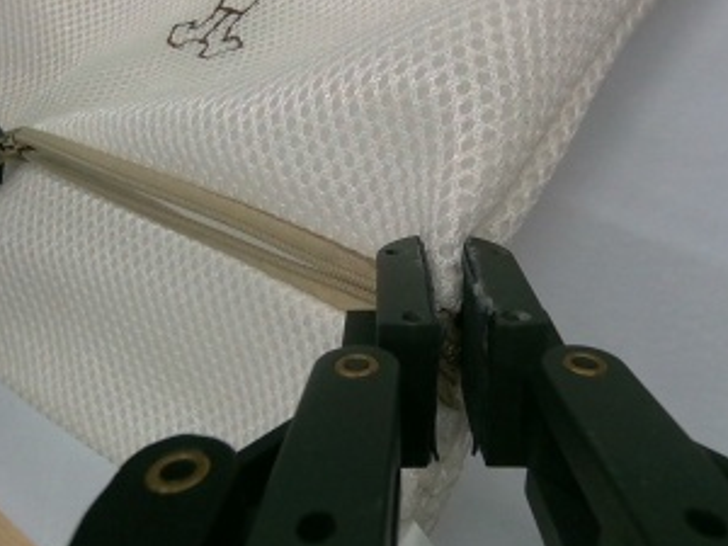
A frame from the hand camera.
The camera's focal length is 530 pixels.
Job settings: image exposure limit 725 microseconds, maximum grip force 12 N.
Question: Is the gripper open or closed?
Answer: It is nearly closed, pinching the fabric between its fingers.

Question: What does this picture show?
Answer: A dark two-fingered gripper is holding the edge of a white mesh bag by the end of its beige zipper.

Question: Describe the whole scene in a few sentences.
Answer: A white mesh fabric bag with a beige zipper lies on a pale surface. Dark gripper fingers reach in from the bottom and have hold of the fabric near one end of the zipper. Part of a dark printed or stitched outline shows on the mesh near the top.

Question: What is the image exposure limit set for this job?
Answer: 725 microseconds

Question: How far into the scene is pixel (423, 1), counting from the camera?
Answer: The depth of pixel (423, 1) is 19.4 centimeters.

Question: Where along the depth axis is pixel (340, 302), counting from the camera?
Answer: In this image, the depth of pixel (340, 302) is roughly 12.5 centimeters.

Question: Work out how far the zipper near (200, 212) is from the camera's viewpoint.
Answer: Seen from the camera, the zipper near (200, 212) lies at a depth of 15.0 centimeters.

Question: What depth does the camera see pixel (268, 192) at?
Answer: In camera coordinates, pixel (268, 192) has a depth of 13.9 centimeters.

